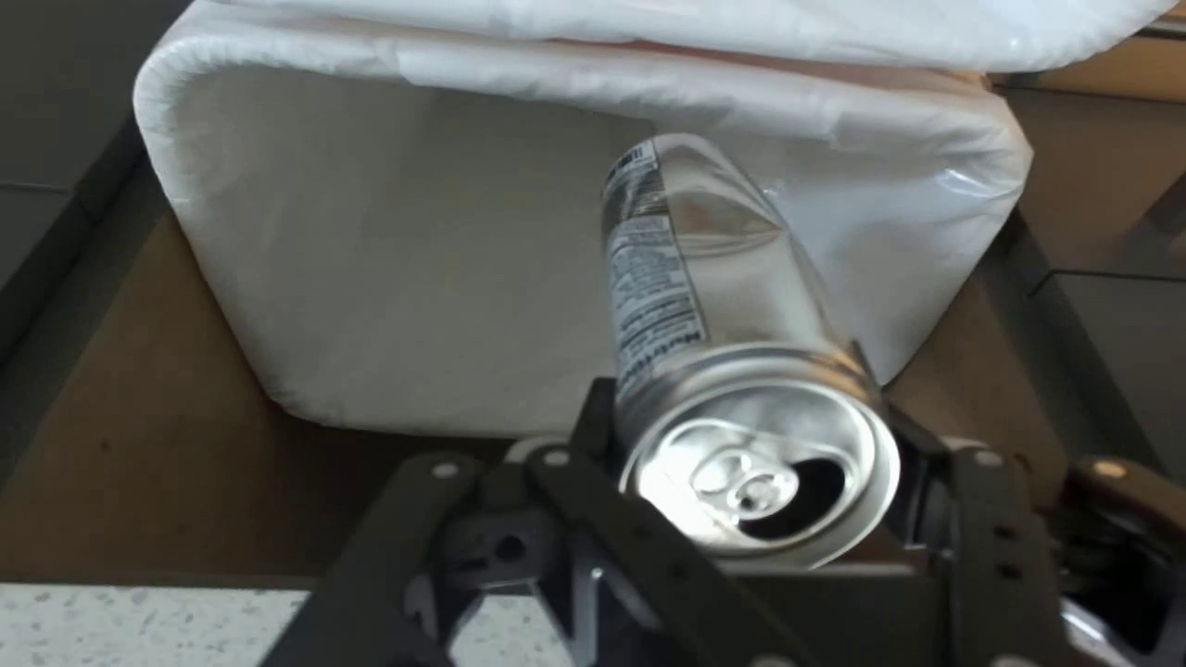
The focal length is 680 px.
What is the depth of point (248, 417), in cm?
39.3
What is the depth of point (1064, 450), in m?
0.274
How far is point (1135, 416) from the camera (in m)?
0.265
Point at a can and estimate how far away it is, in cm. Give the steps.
Position in the image: (732, 306)
Edge pixels: (616, 358), (854, 343)
Apparent span = √((854 - 616)² + (358 - 343)²) = 238 px
Actual span ≈ 5.0 cm
Distance from the camera = focal length × actual span / apparent span = 680 × 5.0 / 238 = 14.3 cm
